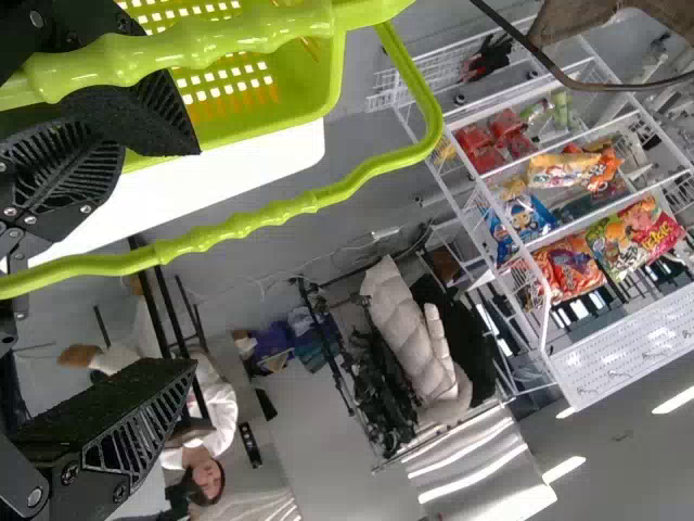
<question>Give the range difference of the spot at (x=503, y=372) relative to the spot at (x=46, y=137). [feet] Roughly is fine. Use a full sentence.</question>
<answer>The additional distance from the camera to the spot at (x=503, y=372), beyond the spot at (x=46, y=137), is 12 feet.</answer>
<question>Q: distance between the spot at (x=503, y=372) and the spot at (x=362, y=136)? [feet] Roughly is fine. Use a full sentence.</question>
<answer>Taking depth into account, the spot at (x=503, y=372) and the spot at (x=362, y=136) are 9 feet apart.</answer>
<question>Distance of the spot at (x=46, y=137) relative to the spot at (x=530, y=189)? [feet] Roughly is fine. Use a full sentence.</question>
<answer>A straight line from the spot at (x=530, y=189) to the spot at (x=46, y=137) would be 5 feet long.</answer>
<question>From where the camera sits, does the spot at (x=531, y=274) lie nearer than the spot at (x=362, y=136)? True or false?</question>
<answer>True</answer>
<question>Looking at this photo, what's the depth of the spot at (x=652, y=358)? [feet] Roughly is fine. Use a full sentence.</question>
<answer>In camera coordinates, the spot at (x=652, y=358) has a depth of 5 feet.</answer>
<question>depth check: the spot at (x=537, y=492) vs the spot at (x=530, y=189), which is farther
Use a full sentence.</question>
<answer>Of the spot at (x=537, y=492) and the spot at (x=530, y=189), the more remote from the camera is the spot at (x=537, y=492).</answer>
